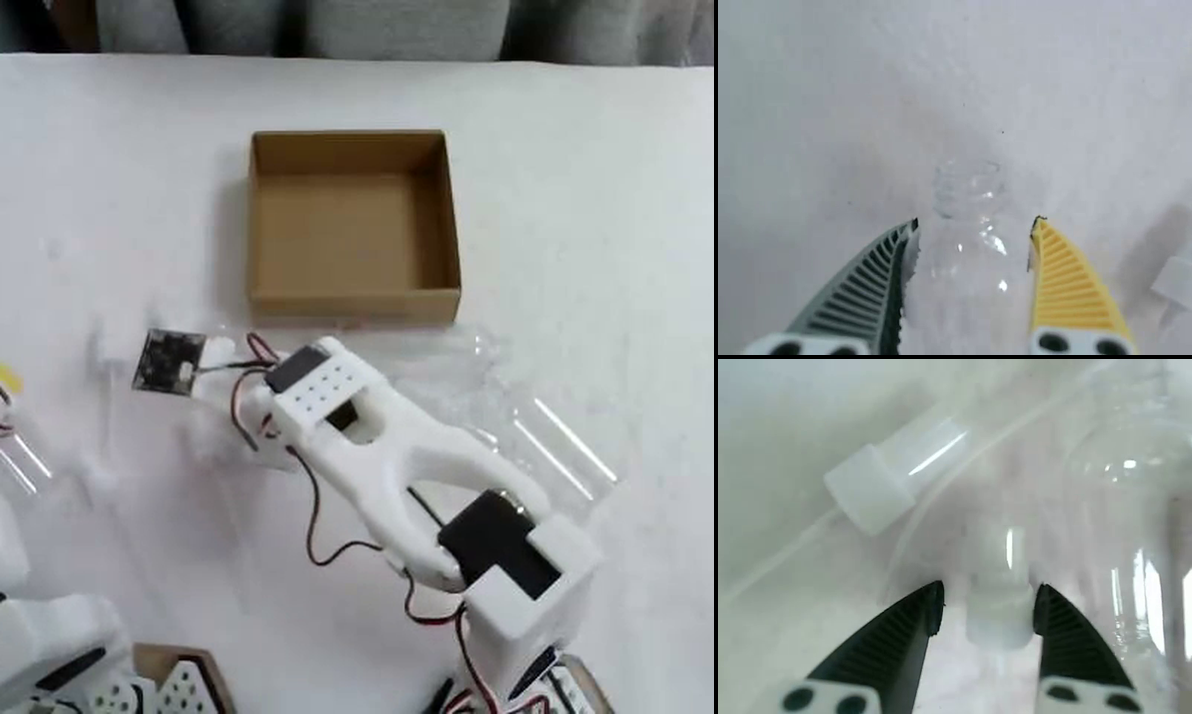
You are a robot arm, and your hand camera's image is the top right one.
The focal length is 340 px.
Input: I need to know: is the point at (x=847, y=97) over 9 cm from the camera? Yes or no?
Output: yes
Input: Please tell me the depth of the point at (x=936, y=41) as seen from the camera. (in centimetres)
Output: 12.8
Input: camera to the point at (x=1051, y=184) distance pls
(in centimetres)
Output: 14.1
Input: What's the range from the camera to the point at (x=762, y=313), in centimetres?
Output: 13.2
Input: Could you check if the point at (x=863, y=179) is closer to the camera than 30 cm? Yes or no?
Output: yes
